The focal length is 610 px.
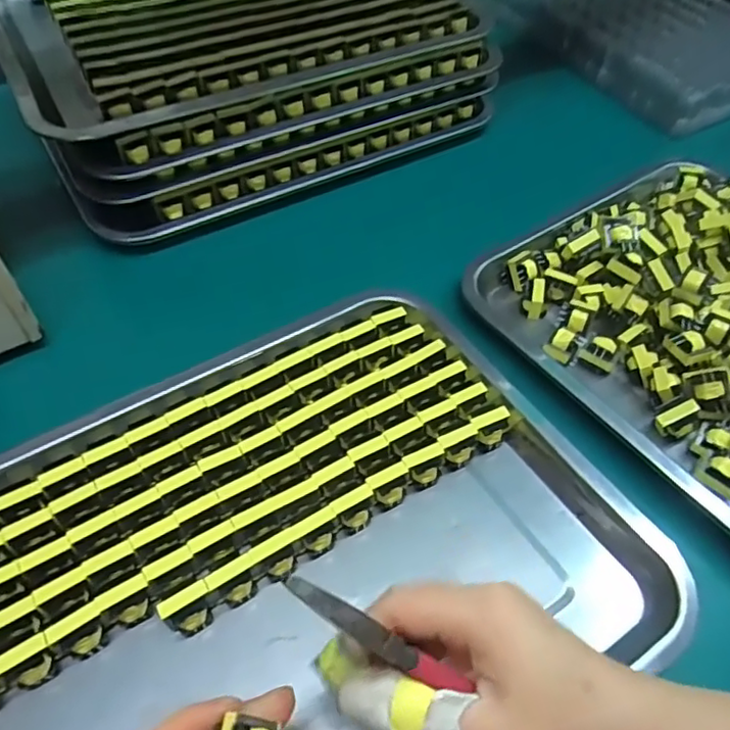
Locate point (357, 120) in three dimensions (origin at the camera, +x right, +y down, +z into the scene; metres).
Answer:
(-0.006, -0.215, 0.548)

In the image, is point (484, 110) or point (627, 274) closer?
point (627, 274)

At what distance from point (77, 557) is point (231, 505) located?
8.2 cm

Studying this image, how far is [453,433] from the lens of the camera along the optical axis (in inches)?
14.19

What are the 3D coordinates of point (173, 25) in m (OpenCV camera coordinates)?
(-0.157, -0.278, 0.517)

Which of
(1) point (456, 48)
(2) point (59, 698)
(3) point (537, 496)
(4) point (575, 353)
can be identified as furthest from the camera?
(1) point (456, 48)

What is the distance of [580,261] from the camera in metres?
0.456

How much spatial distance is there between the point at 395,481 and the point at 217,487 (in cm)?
9.9

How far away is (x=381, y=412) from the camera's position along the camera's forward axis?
37.1 centimetres

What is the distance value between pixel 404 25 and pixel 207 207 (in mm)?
225

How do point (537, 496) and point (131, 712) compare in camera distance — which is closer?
point (131, 712)

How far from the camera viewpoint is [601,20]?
2.230ft

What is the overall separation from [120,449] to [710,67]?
635 millimetres

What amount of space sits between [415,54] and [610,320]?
283 mm

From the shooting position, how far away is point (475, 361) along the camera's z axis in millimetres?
402

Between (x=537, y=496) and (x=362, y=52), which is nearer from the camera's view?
(x=537, y=496)

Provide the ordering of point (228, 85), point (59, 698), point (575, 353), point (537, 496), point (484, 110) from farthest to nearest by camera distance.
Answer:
point (484, 110)
point (228, 85)
point (575, 353)
point (537, 496)
point (59, 698)

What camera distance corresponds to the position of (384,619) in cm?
23.1

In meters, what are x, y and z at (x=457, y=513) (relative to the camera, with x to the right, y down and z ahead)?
(0.056, 0.089, 0.360)

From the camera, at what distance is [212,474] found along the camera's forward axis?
1.147 ft

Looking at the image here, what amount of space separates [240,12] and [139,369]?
1.228ft

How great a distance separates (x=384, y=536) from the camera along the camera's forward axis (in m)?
0.360

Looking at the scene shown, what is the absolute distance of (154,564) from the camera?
310 mm
